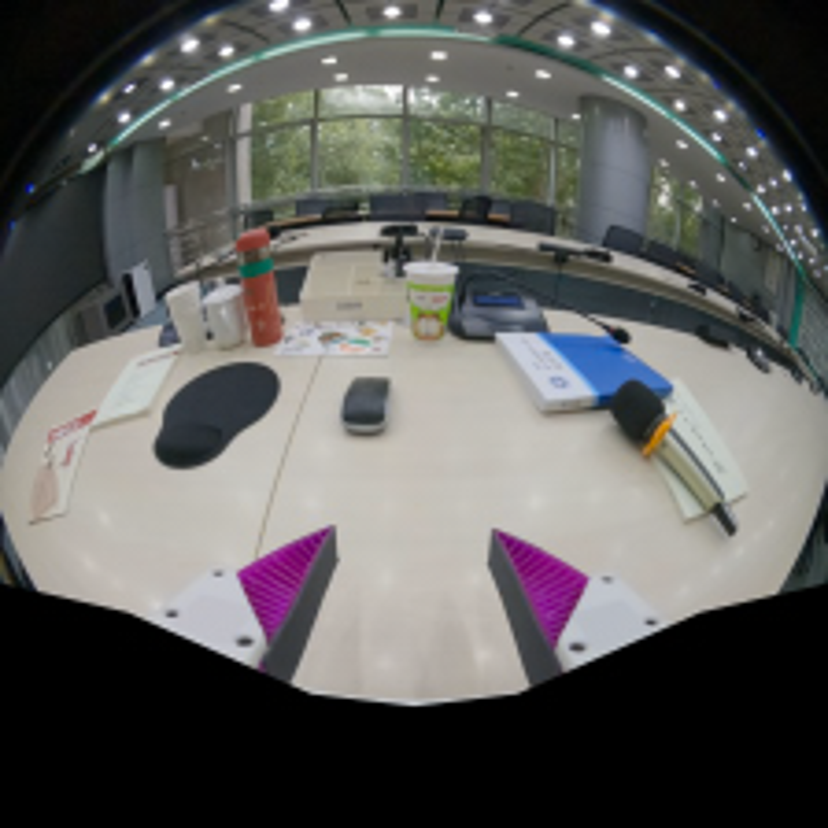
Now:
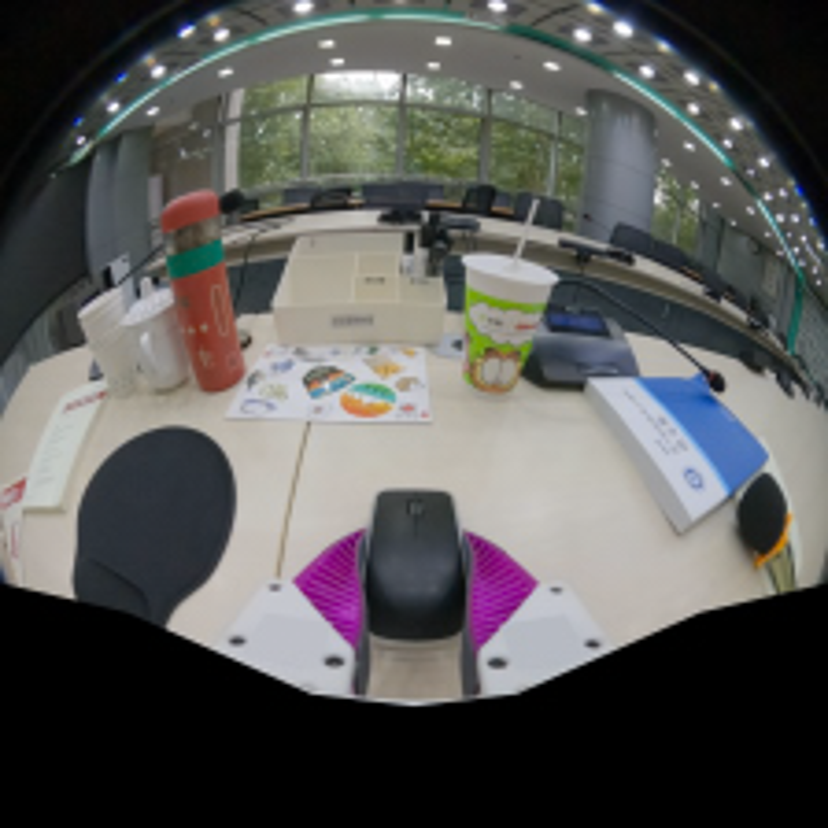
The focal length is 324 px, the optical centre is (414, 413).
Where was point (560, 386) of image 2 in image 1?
[476, 338]
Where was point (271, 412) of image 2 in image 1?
[300, 352]
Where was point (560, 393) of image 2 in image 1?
[476, 343]
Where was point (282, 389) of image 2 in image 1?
[306, 343]
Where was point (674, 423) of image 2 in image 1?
[557, 355]
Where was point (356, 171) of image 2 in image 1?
[366, 181]
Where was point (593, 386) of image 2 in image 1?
[498, 337]
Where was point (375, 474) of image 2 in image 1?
[354, 376]
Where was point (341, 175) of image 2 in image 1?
[351, 186]
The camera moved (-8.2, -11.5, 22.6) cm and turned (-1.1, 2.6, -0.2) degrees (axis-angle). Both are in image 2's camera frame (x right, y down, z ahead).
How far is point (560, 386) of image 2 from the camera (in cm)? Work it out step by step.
Same point in image 1: (476, 338)
Lens distortion: too large to triangulate
Estimated depth ≈ 35.4 cm
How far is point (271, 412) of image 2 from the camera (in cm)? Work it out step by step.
Same point in image 1: (300, 352)
Lens distortion: too large to triangulate
Estimated depth ≈ 30.0 cm
